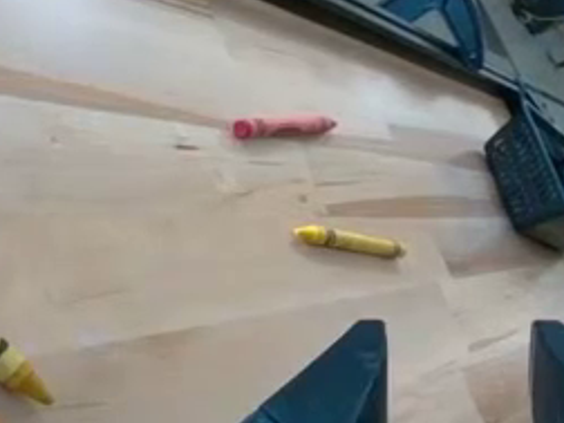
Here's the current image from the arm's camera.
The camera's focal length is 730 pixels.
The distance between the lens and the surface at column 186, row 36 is 0.356 m.
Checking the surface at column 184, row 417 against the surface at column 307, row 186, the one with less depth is the surface at column 184, row 417.
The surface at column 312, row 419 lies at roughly 0.072 m from the camera.
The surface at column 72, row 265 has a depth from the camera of 0.243 m.
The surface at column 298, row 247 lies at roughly 0.341 m from the camera.
